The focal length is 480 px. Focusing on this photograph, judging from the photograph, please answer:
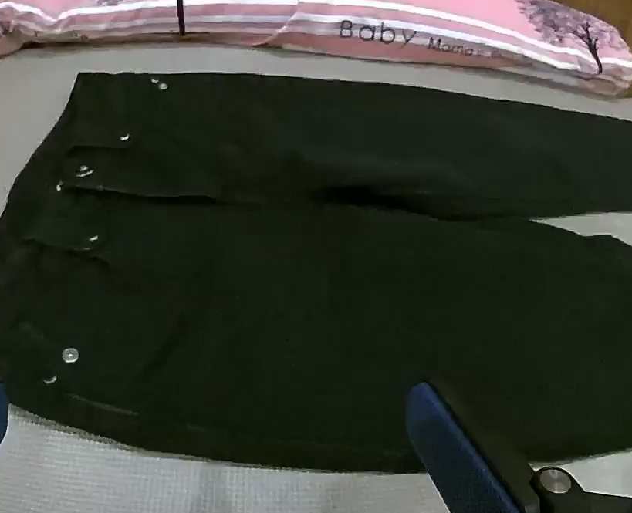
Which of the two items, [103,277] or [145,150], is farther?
[145,150]

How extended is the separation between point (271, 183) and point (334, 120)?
0.417ft

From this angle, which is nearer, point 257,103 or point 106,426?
point 106,426

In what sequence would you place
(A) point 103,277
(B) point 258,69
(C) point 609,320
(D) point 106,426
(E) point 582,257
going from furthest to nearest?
(B) point 258,69 → (E) point 582,257 → (C) point 609,320 → (A) point 103,277 → (D) point 106,426

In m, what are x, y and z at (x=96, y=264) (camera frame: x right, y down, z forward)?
(-0.141, 0.006, 0.284)

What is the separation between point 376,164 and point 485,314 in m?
0.15

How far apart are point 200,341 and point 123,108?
0.25m

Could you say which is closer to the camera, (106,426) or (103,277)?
(106,426)

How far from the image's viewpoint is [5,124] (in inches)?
15.63

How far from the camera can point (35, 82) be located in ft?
1.49

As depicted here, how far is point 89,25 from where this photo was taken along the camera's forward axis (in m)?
0.48

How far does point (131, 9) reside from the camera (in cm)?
47.4

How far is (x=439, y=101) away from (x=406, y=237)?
0.23 metres

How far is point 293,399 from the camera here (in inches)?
10.00

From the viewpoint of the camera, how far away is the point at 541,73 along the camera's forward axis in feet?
1.93

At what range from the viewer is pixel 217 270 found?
30.1 cm

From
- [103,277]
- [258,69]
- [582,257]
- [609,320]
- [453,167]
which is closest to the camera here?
[103,277]

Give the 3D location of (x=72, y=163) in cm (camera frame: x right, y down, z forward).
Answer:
(-19.1, -7.4, 33.6)

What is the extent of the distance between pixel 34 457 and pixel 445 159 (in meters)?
0.40

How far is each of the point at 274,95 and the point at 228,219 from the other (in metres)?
0.19

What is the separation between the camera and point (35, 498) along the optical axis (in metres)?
0.20

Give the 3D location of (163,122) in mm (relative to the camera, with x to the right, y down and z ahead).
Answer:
(-130, -119, 389)

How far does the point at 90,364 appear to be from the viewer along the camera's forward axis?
24.0cm
